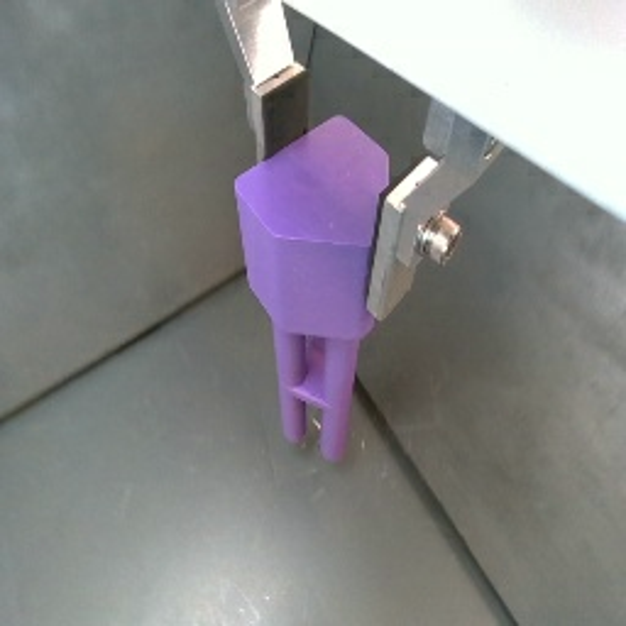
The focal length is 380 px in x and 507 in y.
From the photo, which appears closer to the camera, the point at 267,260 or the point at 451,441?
the point at 267,260

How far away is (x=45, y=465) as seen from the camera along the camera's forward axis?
0.904ft

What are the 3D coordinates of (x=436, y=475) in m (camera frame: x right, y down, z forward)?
(0.088, 0.081, 0.256)

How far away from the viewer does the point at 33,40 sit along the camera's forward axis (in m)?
0.269

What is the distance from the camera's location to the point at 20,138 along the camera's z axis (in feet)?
0.891

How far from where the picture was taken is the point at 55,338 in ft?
0.960

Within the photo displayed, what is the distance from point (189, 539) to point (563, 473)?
23.2 centimetres

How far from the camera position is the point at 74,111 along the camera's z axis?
0.283 m

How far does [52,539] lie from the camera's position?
0.831 ft

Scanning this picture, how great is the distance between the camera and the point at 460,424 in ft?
0.820

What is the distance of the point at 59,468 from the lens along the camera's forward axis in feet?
0.901

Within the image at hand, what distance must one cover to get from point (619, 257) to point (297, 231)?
19.1cm

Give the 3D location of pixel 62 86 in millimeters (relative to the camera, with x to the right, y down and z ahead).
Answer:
(-179, -126, 278)

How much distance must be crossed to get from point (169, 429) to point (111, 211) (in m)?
0.136

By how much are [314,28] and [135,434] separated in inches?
12.29

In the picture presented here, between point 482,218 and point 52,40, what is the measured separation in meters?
0.317

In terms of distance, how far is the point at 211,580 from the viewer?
0.243 metres

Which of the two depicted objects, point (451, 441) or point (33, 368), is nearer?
point (451, 441)

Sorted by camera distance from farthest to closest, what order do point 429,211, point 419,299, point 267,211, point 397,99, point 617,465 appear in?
point 397,99 → point 419,299 → point 617,465 → point 267,211 → point 429,211

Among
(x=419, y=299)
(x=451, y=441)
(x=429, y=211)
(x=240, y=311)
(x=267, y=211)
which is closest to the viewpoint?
(x=429, y=211)

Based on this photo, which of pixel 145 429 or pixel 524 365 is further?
pixel 145 429

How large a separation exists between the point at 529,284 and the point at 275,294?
170mm

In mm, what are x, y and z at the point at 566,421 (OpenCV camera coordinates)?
(150, 46, 218)
